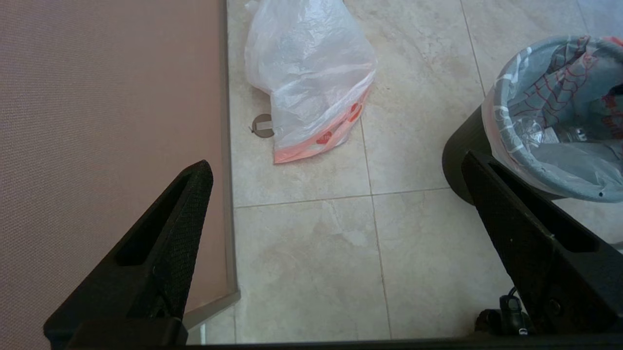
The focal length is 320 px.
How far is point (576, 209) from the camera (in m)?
0.702
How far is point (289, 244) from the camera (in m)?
0.650
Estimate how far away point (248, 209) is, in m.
0.662
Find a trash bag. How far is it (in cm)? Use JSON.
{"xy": [310, 60], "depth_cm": 62.0}
